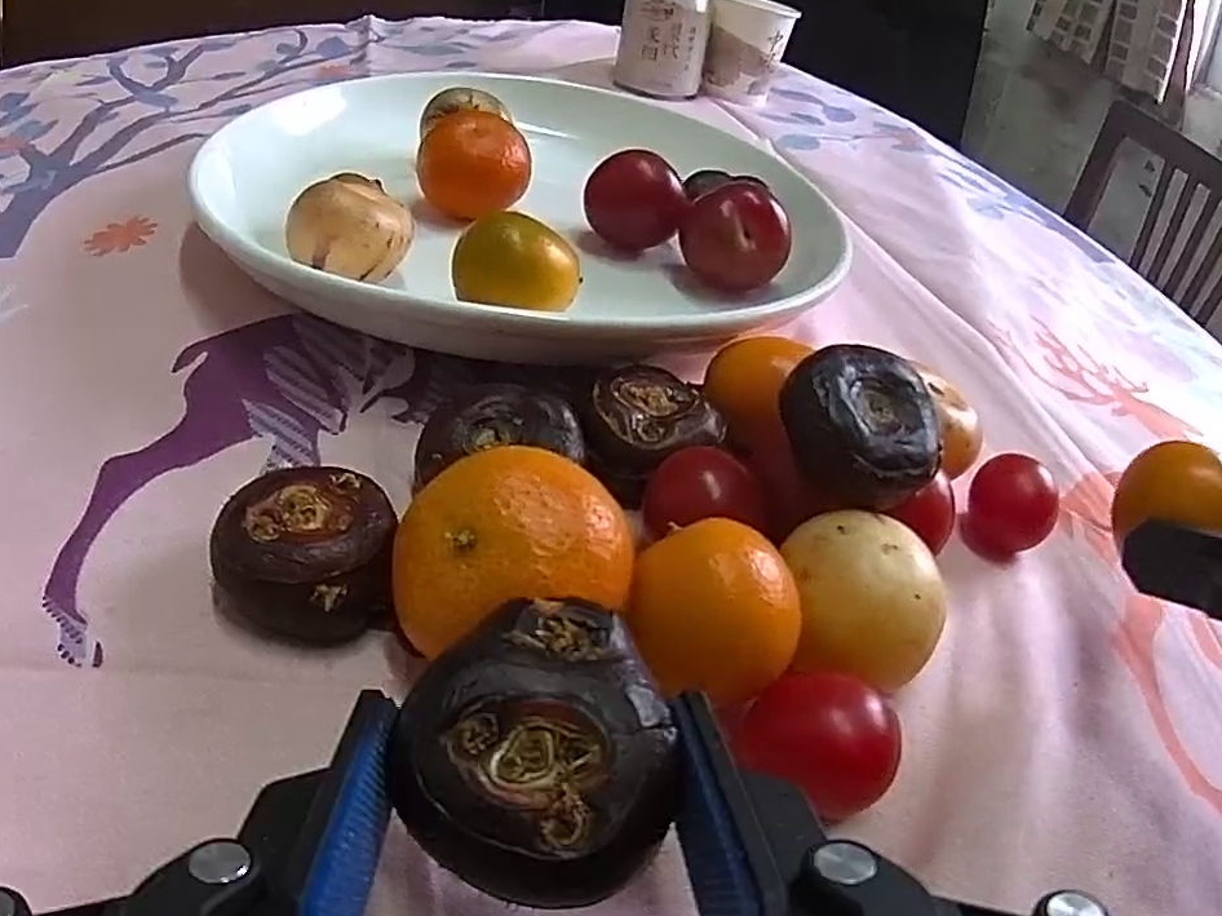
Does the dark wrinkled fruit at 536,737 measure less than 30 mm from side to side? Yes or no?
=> no
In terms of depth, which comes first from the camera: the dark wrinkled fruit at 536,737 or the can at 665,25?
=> dark wrinkled fruit
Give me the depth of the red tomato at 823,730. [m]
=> 0.134
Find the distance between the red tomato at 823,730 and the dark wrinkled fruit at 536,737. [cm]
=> 6.0
